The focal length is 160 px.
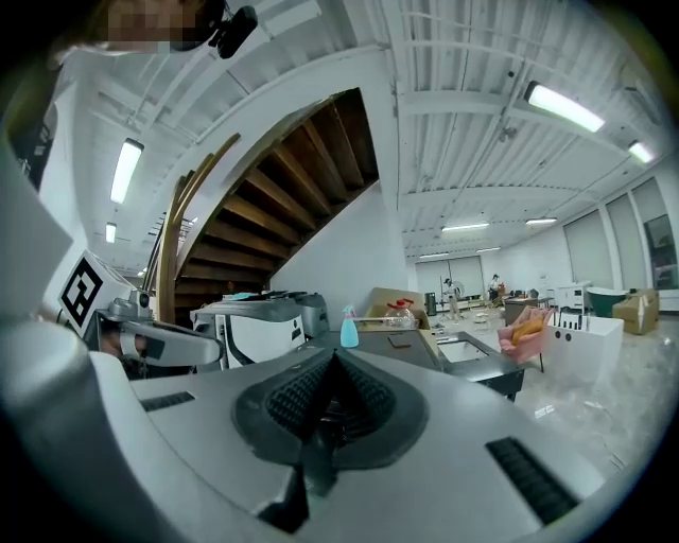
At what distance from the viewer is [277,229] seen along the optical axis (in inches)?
66.55

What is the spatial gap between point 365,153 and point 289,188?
0.970 metres

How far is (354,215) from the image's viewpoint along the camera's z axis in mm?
2085

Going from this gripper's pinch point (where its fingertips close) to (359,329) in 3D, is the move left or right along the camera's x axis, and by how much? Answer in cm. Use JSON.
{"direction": "right", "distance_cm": 15.5}

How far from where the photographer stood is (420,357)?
48.9cm

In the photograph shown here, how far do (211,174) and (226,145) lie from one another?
284 mm

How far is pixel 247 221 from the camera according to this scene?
1364mm

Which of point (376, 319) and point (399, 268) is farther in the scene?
point (399, 268)

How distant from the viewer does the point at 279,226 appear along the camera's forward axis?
1732 mm

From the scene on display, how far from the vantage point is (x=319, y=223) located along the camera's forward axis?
2.112 m

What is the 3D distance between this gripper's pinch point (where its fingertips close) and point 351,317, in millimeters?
665

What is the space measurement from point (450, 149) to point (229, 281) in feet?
10.452

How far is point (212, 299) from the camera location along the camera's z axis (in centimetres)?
177.4

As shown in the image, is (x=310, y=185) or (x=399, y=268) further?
(x=399, y=268)

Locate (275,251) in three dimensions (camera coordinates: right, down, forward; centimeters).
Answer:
(-82.8, -21.5, 195.4)

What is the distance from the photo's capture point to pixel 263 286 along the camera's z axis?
233.8cm

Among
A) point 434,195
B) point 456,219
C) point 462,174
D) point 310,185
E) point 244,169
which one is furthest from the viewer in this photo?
point 456,219

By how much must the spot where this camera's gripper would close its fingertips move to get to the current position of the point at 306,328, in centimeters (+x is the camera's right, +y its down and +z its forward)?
(-31.7, 52.3, 135.4)

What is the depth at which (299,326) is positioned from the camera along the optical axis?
3.464ft

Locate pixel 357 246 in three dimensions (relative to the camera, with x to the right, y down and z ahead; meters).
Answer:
(0.226, -0.289, 2.054)

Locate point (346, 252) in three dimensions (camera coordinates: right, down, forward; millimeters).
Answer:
(87, -206, 2065)

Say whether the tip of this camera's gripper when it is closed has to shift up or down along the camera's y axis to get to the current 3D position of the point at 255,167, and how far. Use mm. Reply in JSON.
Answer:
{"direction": "up", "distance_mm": 779}

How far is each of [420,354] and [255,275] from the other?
223.6cm

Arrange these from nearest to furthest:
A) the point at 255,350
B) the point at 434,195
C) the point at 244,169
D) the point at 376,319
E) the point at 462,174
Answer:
the point at 255,350 → the point at 244,169 → the point at 376,319 → the point at 462,174 → the point at 434,195

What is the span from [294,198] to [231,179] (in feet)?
2.426

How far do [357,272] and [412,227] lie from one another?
2999 millimetres

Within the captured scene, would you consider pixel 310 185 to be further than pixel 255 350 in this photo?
Yes
